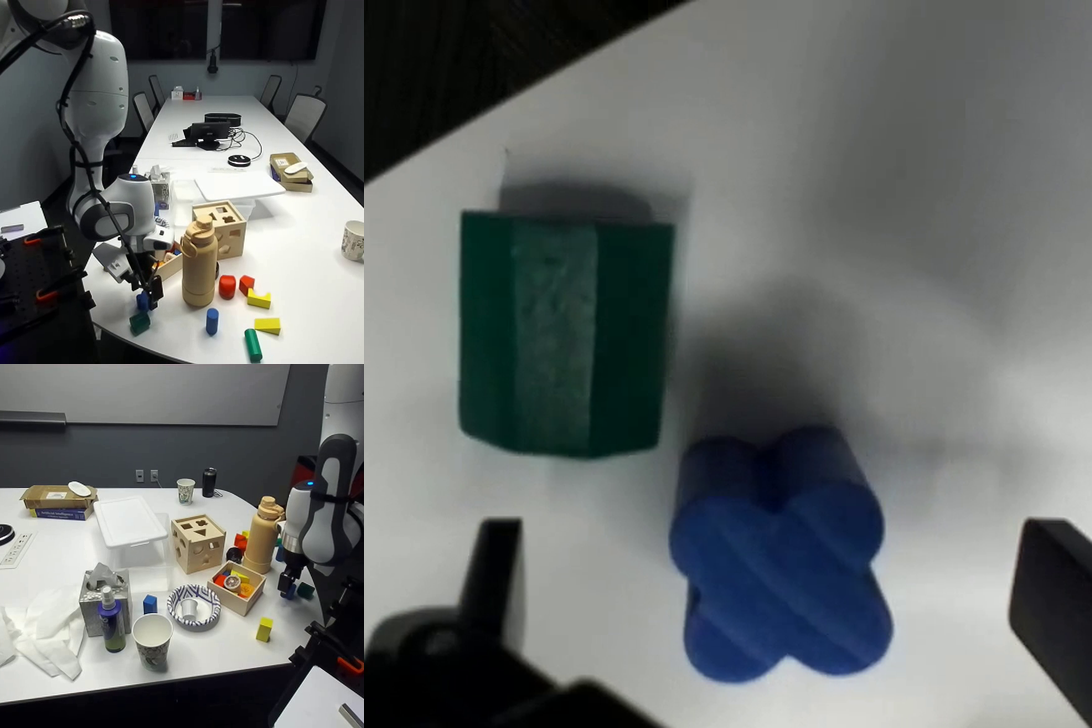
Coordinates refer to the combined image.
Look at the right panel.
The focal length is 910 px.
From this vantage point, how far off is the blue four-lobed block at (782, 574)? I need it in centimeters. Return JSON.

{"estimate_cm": 16.0}

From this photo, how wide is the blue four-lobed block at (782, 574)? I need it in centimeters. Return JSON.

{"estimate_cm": 3.6}

